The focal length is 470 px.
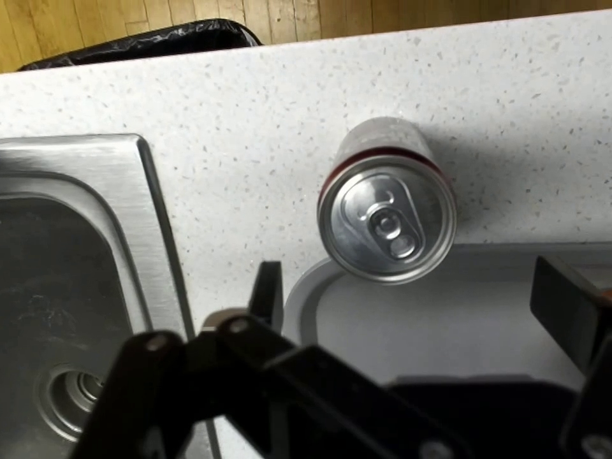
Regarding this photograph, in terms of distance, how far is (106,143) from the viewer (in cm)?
29.7

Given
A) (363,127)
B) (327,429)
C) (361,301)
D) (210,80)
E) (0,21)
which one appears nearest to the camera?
(327,429)

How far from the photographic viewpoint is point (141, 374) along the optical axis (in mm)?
98

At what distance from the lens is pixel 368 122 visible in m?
0.262

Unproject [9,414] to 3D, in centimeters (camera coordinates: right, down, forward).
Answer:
(-24.7, 15.5, 39.8)

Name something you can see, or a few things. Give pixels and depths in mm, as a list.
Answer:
- tray (418, 325): 311 mm

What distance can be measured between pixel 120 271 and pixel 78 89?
0.400 feet

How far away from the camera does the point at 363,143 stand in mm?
198

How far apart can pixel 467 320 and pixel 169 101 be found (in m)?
0.234

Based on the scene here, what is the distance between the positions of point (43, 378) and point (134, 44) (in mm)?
464

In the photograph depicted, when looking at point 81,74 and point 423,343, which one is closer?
point 81,74

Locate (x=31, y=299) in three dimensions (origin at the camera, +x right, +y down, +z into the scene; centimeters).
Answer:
(-20.3, 5.2, 35.3)

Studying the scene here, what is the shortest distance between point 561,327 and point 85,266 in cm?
30.5

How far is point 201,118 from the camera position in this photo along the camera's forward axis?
287 mm

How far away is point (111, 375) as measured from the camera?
0.099 metres

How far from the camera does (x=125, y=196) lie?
307 mm

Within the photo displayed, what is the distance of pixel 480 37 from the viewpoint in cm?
24.9

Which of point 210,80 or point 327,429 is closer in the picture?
point 327,429
